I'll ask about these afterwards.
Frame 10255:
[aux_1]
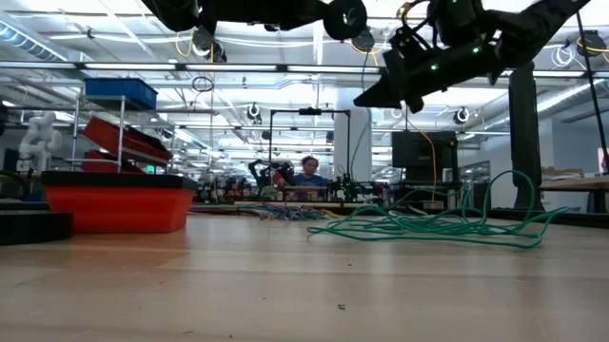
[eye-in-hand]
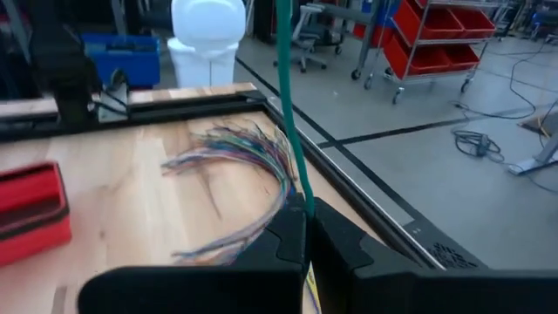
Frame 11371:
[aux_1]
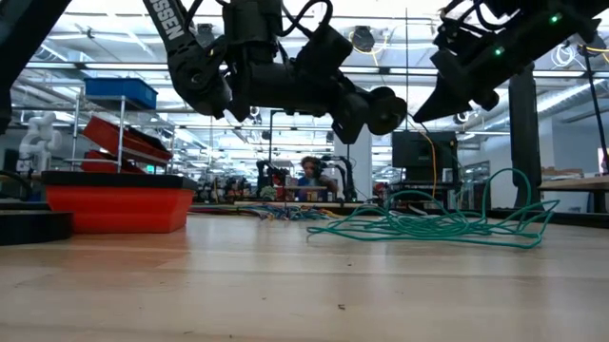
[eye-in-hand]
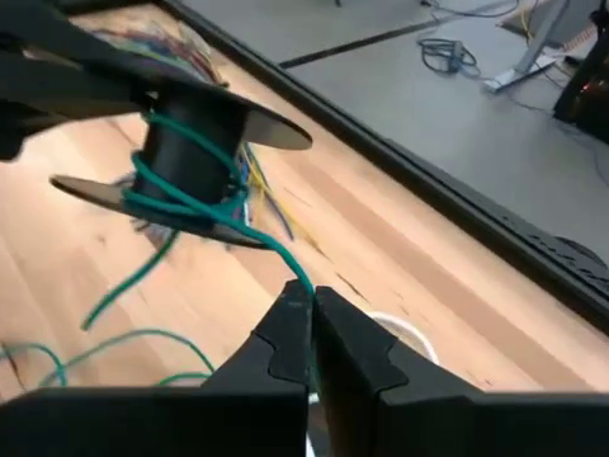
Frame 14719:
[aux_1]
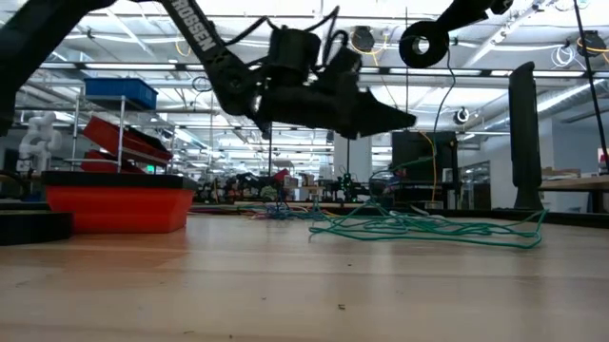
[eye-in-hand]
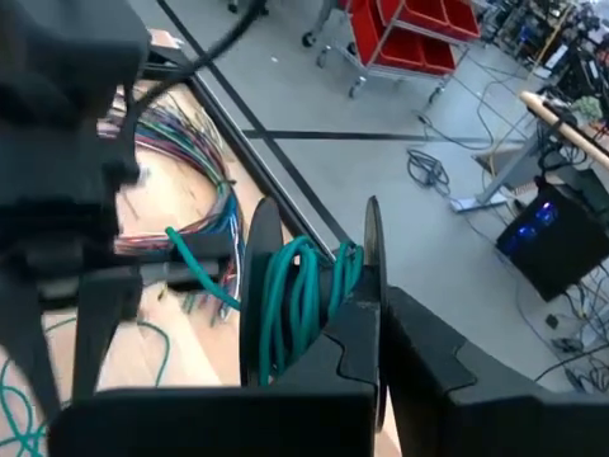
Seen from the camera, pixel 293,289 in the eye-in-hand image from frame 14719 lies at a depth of 0.11m.
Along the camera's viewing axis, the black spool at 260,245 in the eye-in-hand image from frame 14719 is 0.12m out.
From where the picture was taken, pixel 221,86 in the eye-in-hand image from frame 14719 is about 2.38m away.
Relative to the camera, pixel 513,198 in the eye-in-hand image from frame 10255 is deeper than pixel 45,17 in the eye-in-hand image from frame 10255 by 1.28m.
